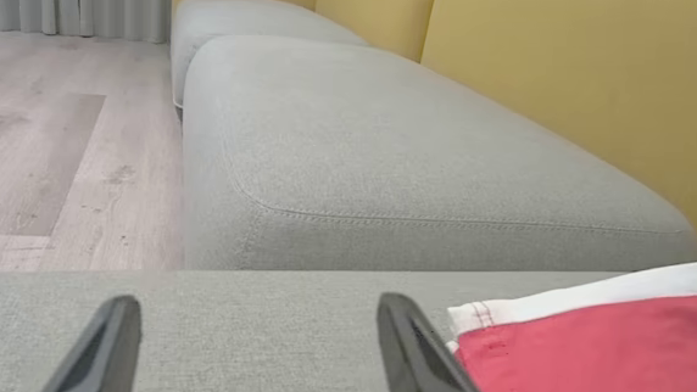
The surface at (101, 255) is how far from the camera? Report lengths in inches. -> It's roughly 42 in from the lens.
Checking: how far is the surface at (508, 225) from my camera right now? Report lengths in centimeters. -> 64 cm, roughly.
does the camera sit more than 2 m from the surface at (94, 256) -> No
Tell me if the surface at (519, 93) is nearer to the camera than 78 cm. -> No
